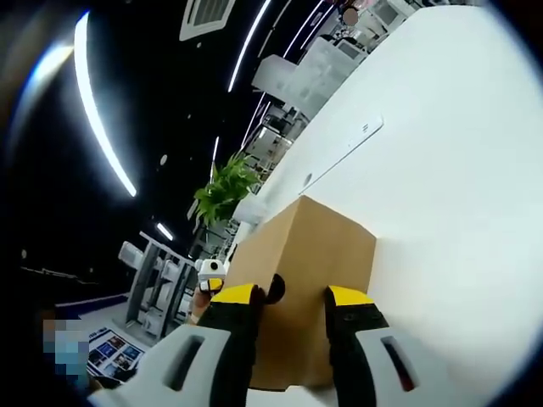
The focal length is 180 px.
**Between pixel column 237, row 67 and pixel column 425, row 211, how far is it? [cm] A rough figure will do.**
457 cm

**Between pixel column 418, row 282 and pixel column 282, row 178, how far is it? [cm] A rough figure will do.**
77 cm

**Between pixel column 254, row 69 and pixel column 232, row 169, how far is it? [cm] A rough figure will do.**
522 cm

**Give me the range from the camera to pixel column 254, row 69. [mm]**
4123 mm

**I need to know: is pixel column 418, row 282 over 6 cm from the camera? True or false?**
true

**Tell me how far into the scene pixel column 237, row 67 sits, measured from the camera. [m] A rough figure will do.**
3.10 m

